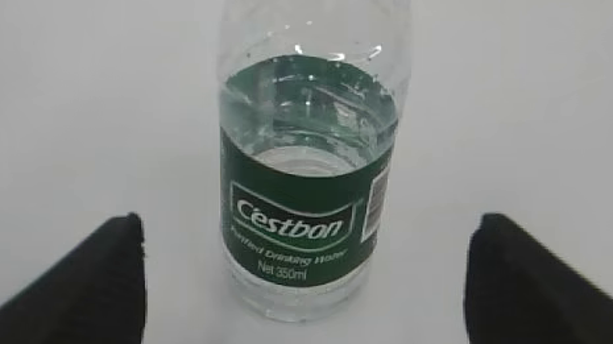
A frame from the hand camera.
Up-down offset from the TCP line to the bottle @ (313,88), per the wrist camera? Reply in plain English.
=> Move 0.002 m up.
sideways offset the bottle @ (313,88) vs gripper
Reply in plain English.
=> It's 0.004 m right.
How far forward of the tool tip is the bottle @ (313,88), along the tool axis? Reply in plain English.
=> 0.066 m along the approach axis.
